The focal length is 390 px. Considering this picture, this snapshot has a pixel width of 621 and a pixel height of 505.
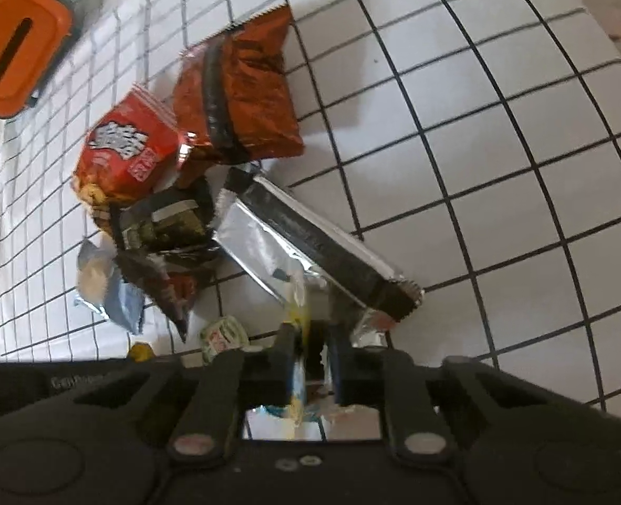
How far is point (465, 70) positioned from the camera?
0.18 meters

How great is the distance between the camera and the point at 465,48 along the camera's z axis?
18.2cm

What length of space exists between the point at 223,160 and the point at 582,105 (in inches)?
7.77

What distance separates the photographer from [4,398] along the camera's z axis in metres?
0.11

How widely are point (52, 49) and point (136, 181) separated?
32.9 cm

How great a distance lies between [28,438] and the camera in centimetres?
4.8

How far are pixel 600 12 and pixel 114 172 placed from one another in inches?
24.14

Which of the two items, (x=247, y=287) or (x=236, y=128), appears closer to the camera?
(x=236, y=128)

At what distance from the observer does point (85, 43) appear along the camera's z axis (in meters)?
0.38

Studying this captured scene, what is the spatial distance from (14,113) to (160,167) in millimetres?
363

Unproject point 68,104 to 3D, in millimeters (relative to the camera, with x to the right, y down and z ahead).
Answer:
(-283, -169, 368)

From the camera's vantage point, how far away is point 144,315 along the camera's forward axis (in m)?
0.26

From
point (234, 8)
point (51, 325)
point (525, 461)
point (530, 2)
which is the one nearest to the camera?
point (525, 461)

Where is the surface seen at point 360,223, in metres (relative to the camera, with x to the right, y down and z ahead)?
(0.025, -0.015, 0.199)

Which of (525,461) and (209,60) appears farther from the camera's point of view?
(209,60)

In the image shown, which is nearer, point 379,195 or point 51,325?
point 379,195

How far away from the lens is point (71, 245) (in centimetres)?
31.9

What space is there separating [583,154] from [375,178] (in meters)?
0.11

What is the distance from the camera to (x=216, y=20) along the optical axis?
27.2cm

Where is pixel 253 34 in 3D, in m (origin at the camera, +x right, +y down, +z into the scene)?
(-0.033, -0.126, 0.201)

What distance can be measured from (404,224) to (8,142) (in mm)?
580

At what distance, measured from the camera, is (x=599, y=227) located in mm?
145

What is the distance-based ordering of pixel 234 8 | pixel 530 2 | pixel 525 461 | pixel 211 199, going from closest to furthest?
1. pixel 525 461
2. pixel 530 2
3. pixel 211 199
4. pixel 234 8
